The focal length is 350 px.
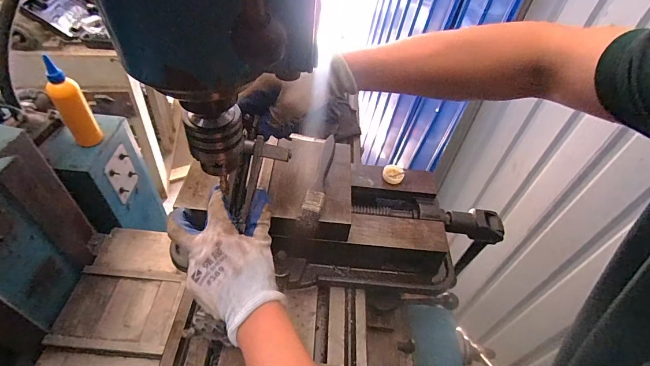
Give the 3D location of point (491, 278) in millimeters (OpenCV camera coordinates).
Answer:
(505, 291, 1058)

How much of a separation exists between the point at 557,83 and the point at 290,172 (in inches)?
12.63

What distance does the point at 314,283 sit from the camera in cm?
48.5

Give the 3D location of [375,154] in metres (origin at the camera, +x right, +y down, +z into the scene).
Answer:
(0.319, -0.184, 2.218)

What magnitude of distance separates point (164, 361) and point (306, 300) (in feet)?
0.605

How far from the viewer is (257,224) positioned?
397 mm

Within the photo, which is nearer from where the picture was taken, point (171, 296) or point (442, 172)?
point (171, 296)

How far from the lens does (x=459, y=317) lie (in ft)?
3.715

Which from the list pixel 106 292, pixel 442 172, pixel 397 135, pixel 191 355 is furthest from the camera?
pixel 397 135

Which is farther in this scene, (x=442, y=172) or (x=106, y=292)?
(x=442, y=172)

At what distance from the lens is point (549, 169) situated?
2.893 feet

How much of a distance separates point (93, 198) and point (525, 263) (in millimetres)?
1086

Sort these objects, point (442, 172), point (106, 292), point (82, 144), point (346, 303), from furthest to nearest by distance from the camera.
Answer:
point (442, 172) > point (82, 144) > point (106, 292) > point (346, 303)

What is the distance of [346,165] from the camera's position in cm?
51.1

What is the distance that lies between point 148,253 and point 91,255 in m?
0.101

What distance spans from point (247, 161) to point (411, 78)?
0.707 feet

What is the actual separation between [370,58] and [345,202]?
180 mm

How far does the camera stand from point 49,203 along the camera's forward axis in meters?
0.562

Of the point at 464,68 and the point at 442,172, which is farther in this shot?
the point at 442,172

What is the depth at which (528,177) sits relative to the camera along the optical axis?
3.121 ft

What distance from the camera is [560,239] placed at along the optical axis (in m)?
0.897

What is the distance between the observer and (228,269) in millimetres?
359

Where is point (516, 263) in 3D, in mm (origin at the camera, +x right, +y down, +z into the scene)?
(541, 227, 990)
